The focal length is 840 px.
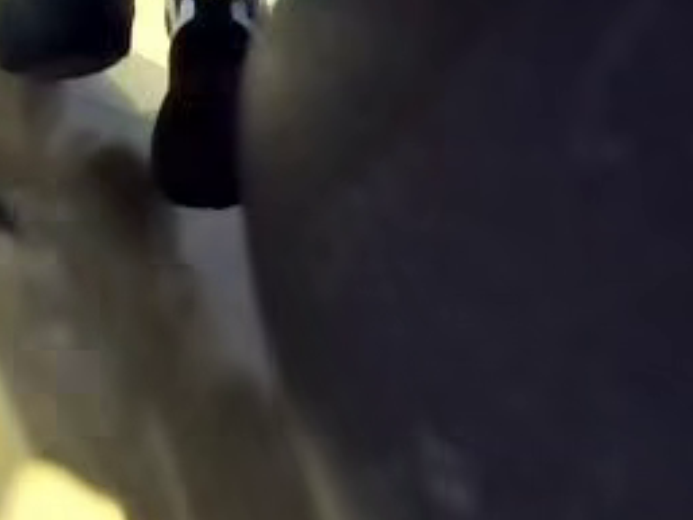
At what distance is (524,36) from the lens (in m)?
0.046

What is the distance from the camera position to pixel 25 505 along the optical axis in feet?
0.273

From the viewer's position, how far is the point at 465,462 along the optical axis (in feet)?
0.164

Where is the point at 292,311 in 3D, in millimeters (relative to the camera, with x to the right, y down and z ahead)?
(-4, 4, 59)

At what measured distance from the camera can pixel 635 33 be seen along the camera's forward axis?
0.043 meters

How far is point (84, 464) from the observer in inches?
3.59

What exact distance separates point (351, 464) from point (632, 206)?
25mm

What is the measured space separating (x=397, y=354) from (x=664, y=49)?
0.074 feet

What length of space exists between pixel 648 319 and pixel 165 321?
84 mm

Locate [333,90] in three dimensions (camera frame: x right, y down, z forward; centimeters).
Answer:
(-0.1, -1.1, 5.5)

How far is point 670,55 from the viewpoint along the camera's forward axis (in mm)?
43

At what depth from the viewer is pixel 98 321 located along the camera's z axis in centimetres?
10.7

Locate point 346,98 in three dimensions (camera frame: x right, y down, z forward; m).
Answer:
(0.000, -0.010, 0.054)

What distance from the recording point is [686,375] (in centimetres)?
4.3

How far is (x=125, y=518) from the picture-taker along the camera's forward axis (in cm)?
9.0
